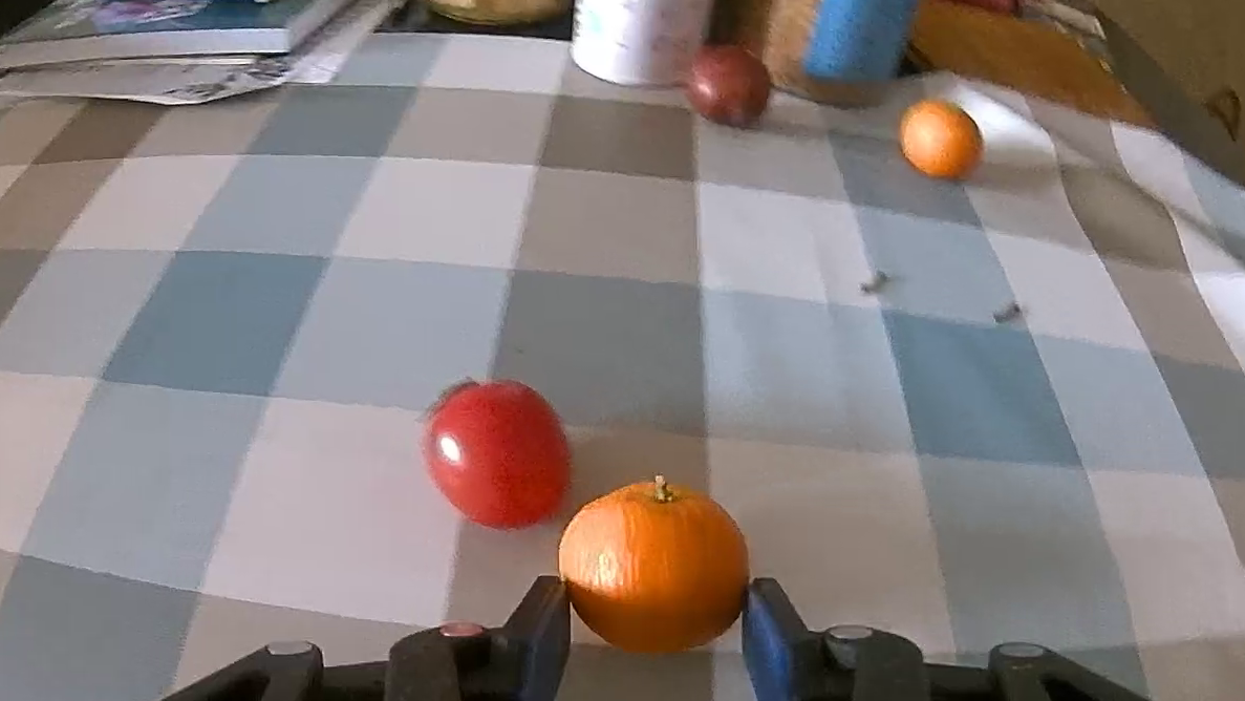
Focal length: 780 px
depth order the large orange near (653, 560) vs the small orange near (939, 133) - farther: the small orange
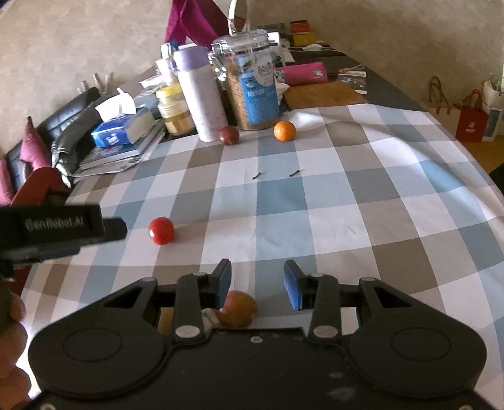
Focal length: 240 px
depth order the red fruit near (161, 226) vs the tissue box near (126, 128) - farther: the tissue box
